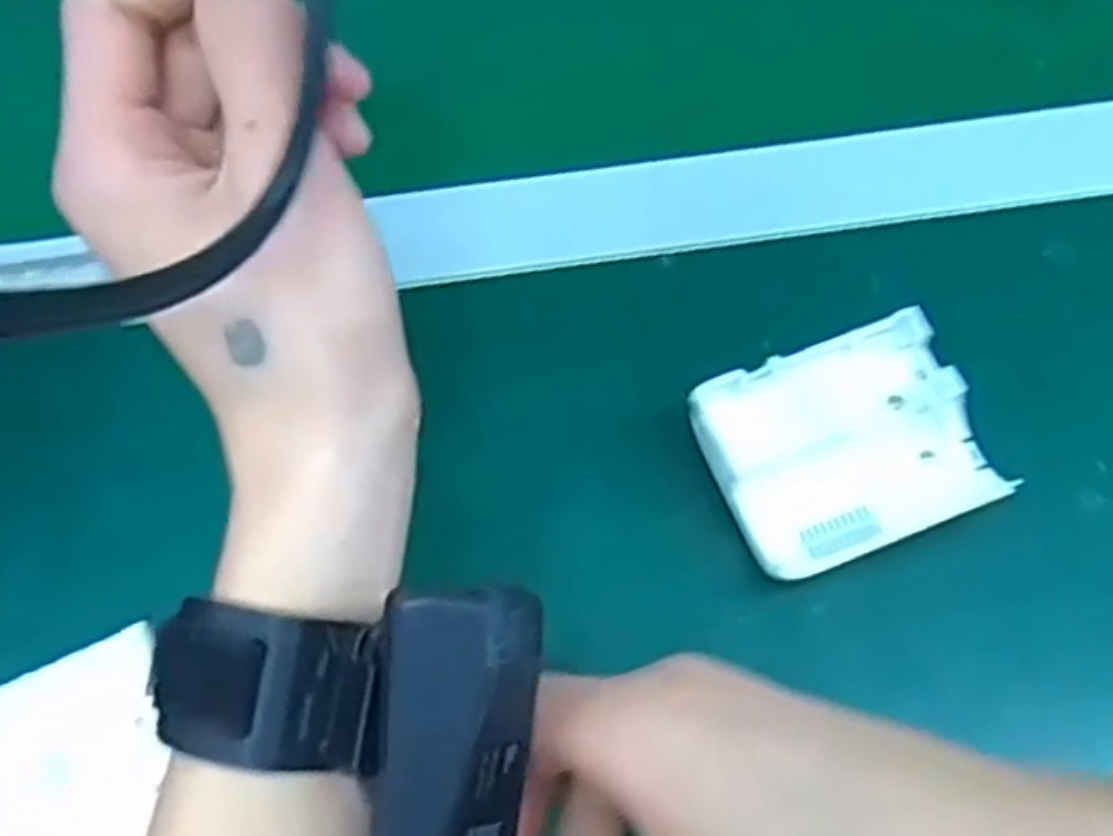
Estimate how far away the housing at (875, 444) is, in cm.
34.8
